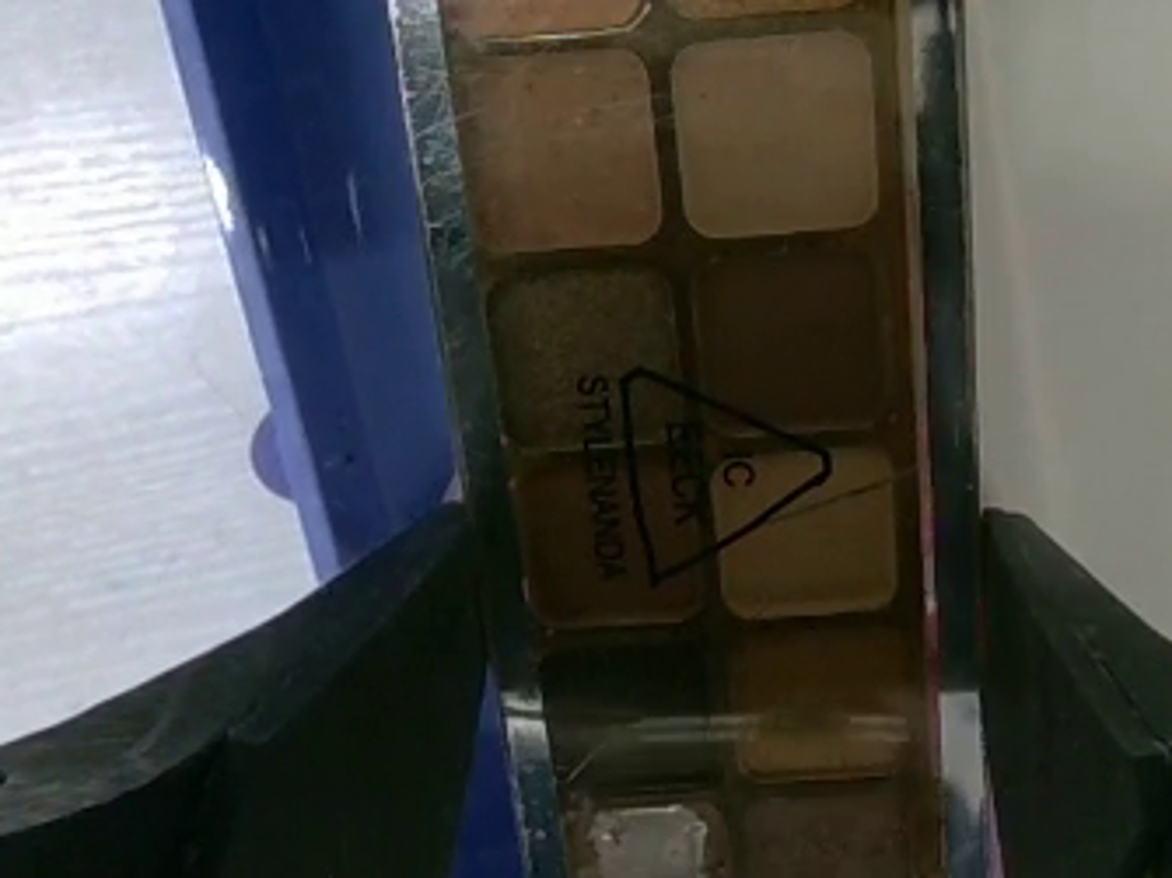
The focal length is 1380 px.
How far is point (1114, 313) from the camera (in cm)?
14.8
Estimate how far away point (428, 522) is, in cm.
13.6
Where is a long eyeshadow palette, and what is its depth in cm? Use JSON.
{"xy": [676, 1], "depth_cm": 11.3}
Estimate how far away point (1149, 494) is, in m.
0.154
